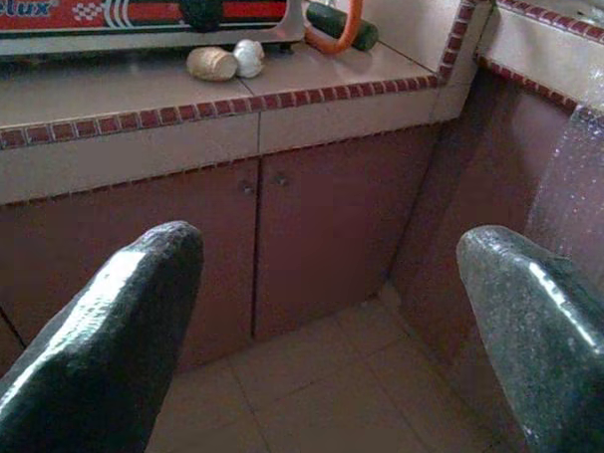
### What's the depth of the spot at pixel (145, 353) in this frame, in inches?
2.6

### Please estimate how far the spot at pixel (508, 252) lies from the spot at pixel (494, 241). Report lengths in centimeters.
0.6

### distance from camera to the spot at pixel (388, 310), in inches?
38.8

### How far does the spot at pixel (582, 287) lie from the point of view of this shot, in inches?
2.7

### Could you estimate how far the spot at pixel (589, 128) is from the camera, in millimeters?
438

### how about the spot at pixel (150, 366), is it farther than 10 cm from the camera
No.

